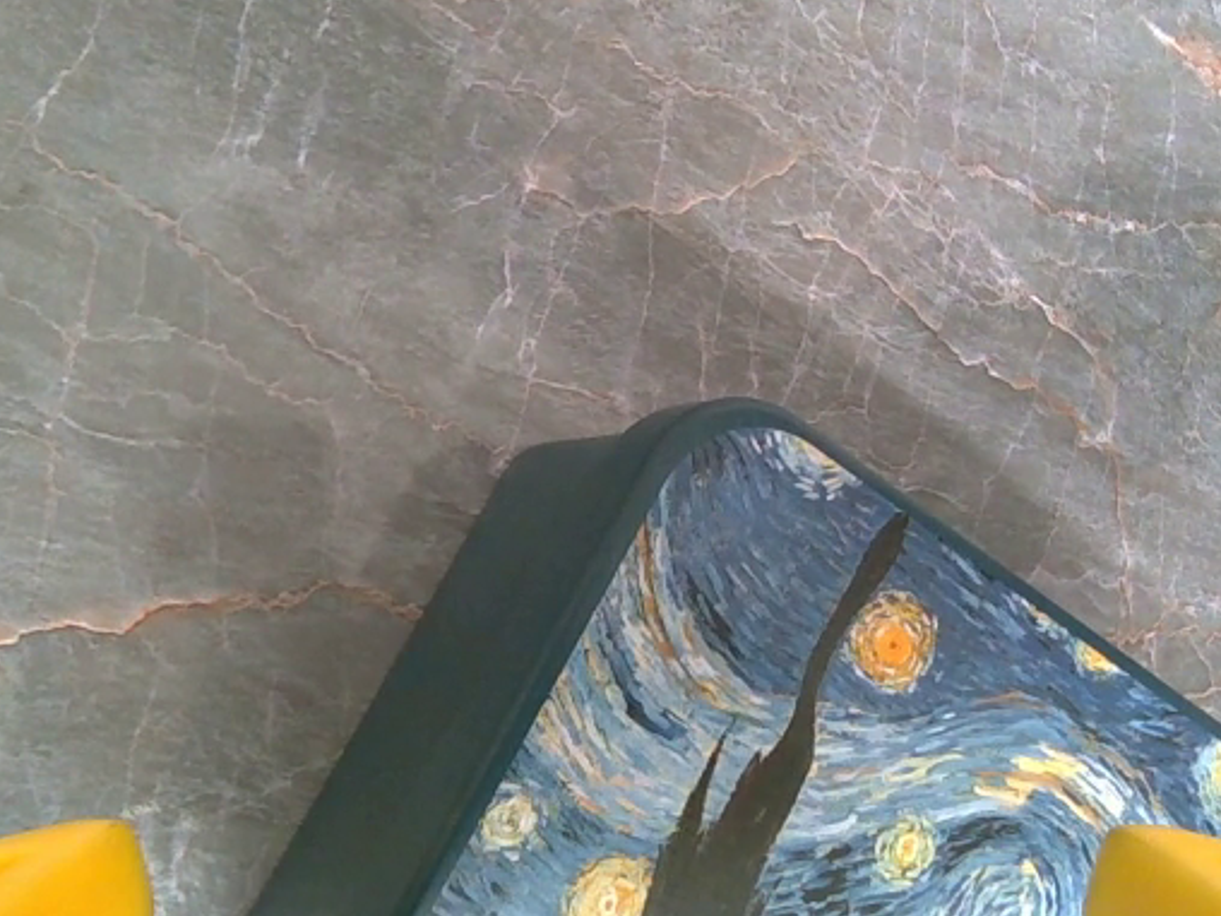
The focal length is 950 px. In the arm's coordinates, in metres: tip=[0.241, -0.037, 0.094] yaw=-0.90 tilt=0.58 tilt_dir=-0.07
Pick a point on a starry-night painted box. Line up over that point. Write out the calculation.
Starry-night painted box: at (763, 816)
Spot straight below the gripper: (572, 829)
Error right in the image: about 0.024 m
Error up in the image: about -0.001 m
Image right, in the arm's axes = (cos(yaw), sin(yaw)) = (cos(-0.90), sin(-0.90)) = (0.622, -0.783)
Image up, in the arm's axes = (-sin(yaw), cos(yaw)) = (0.783, 0.622)
Move = error right * image right + error up * image up = 0.024 * (0.622, -0.783) + (-0.001) * (0.783, 0.622) = (0.014, -0.019) m
New position = tip + move = (0.241, -0.037) + (0.014, -0.019) = (0.255, -0.056) m
Length of the move = sqrt(0.014^2 + (-0.019)^2) = 0.024 m
Already lined up (within 0.02 m)? 0.024 >= 0.02, so no
